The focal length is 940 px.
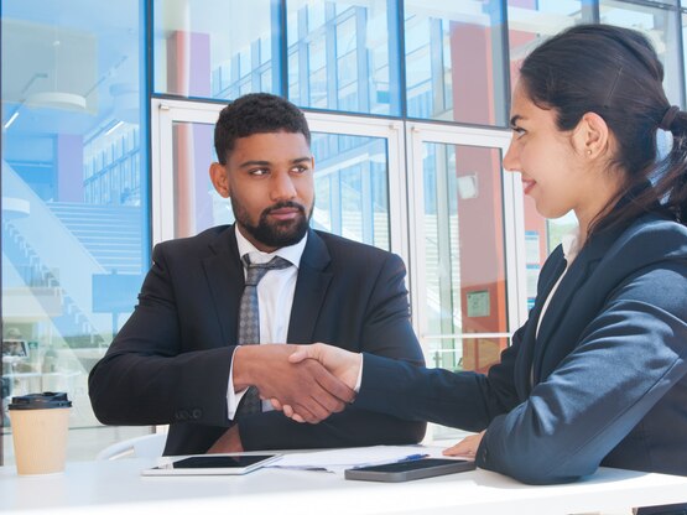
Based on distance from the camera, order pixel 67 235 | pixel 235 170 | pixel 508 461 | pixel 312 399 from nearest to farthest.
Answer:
1. pixel 508 461
2. pixel 312 399
3. pixel 235 170
4. pixel 67 235

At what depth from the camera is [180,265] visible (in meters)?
2.36

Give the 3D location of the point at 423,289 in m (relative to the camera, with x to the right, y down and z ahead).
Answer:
(0.62, 0.24, 7.20)

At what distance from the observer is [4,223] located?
228 inches

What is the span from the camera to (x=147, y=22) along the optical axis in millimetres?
6549

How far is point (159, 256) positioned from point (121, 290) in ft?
12.4

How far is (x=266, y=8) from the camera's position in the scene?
7174 millimetres

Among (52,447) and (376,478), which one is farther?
(52,447)

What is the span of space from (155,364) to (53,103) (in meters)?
4.50

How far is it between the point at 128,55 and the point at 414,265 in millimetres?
2593

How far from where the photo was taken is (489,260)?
24.9 ft

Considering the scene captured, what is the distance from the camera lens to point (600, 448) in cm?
126

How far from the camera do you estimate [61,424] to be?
1597 millimetres

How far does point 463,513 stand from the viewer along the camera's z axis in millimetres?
1132

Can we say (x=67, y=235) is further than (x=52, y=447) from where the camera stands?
Yes

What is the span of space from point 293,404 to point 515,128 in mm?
699

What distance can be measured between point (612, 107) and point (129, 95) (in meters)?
5.18

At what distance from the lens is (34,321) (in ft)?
19.1

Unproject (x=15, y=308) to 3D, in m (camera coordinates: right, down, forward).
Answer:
(-2.01, 0.32, 5.78)

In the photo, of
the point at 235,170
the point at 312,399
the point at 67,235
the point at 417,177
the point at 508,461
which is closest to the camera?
the point at 508,461

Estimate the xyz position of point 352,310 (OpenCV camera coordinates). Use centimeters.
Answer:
(2, 13, 230)

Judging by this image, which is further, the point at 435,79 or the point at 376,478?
the point at 435,79

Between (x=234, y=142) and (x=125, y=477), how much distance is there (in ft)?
3.96
